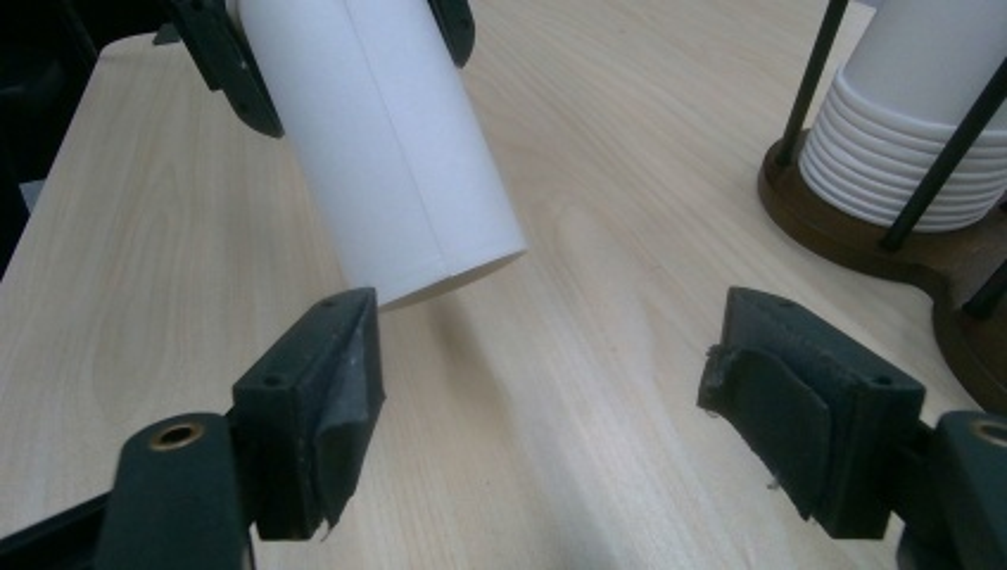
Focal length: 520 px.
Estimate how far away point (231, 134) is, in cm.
31.9
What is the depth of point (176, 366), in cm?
19.7
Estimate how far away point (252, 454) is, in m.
0.065
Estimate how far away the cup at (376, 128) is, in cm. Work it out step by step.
Actual size ~ 4.9 cm
Opposite edges: (299, 160), (464, 92)
Size in the image = sqrt((464 - 299)**2 + (160 - 92)**2) = 178 px
Depth = focal length * actual size / size in the image = 520 * 4.9 / 178 = 14.3 cm
